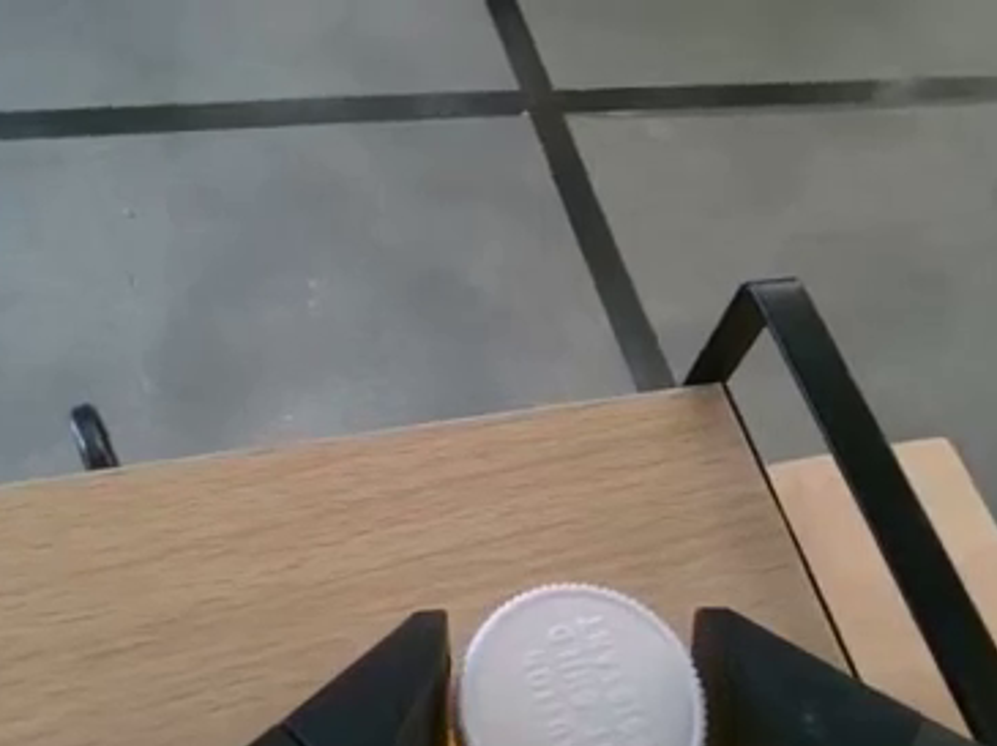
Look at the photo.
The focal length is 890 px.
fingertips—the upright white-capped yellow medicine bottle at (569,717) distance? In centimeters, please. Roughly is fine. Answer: 2 centimeters
